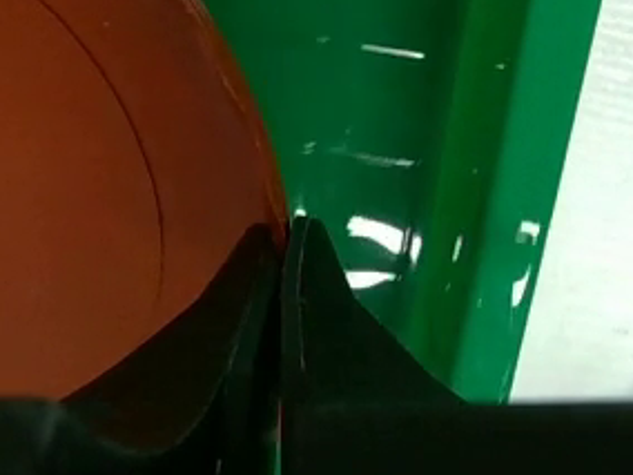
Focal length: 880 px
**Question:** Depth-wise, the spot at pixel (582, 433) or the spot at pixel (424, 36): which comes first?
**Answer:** The spot at pixel (582, 433).

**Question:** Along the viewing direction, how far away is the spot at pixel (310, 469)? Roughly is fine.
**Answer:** Around 3 centimetres.

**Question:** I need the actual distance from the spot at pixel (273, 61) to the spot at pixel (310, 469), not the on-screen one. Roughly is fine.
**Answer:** Around 18 centimetres.

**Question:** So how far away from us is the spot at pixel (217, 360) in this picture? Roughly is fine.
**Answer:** Around 9 centimetres.

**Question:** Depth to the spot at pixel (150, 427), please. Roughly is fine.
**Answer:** Around 7 centimetres.

